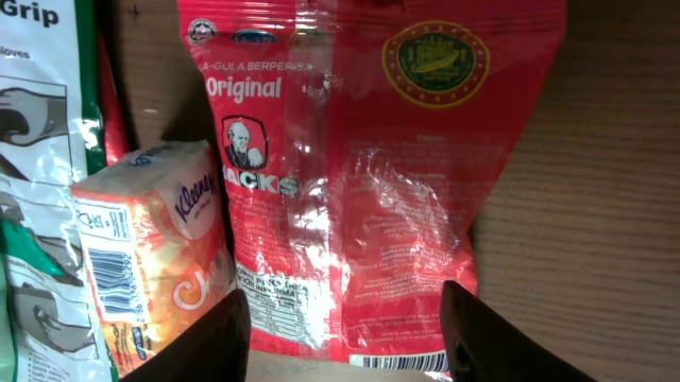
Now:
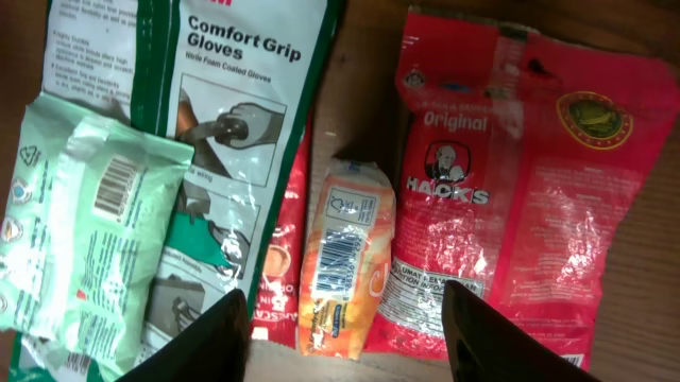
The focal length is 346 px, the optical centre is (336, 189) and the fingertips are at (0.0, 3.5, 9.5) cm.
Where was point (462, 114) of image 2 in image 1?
[250, 76]
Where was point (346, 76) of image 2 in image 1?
[146, 33]
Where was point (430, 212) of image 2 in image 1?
[243, 206]
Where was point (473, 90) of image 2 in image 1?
[270, 39]
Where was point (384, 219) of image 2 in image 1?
[149, 231]
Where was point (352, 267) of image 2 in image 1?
[134, 287]
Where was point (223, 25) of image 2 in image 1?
out of view
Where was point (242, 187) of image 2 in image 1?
[47, 189]
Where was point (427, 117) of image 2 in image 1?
[210, 85]
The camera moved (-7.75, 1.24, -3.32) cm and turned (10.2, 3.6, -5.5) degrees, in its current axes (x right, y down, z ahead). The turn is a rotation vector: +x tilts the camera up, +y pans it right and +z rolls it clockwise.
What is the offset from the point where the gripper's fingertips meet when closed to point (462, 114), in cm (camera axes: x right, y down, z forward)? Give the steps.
Match in image 1: (250, 76)
Lens distortion: small
With the camera's turn undone = (250, 76) rotated by (-10.2, -3.6, 5.5) degrees = (239, 131)
Parallax in x = 239 − 462 = -223 px
Pixels from centre = 239 − 336 = -97 px
Depth = (focal length × move right − pixels from centre × move ahead) ÷ parallax = (346 × (-7.75) − (-97) × (-3.32)) ÷ (-223) = (-2681.5 − 322.04) ÷ (-223) = -3003.54 ÷ (-223) = 13.5 cm
Right of the camera = (x − centre x) × depth ÷ focal length = (462 − 336) × 13.5 ÷ 346 = 4.9 cm
Down from the camera = (y − centre y) × depth ÷ focal length = (114 − 189) × 13.5 ÷ 346 = -2.9 cm
Offset = (right, down, depth) − fingertips = (4.9, -2.9, 13.5) − (0.0, 3.5, 9.5) = (4.9, -6.4, 4.0) cm
Between the fingers? no
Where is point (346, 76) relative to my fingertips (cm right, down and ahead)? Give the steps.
Match in image 1: (146, 33)
Lens distortion: small
With the camera's turn undone = (146, 33) rotated by (-10.2, -3.6, 5.5) degrees = (143, 81)
Parallax in x = 143 − 346 = -203 px
Pixels from centre = 143 − 336 = -193 px
Depth = (focal length × move right − pixels from centre × move ahead) ÷ parallax = (346 × (-7.75) − (-193) × (-3.32)) ÷ (-203) = (-2681.5 − 640.76) ÷ (-203) = -3322.26 ÷ (-203) = 16.4 cm
Right of the camera = (x − centre x) × depth ÷ focal length = (346 − 336) × 16.4 ÷ 346 = 0.5 cm
Down from the camera = (y − centre y) × depth ÷ focal length = (76 − 189) × 16.4 ÷ 346 = -5.4 cm
Offset = (right, down, depth) − fingertips = (0.5, -5.4, 16.4) − (0.0, 3.5, 9.5) = (0.5, -8.9, 6.9) cm
Between the fingers? no
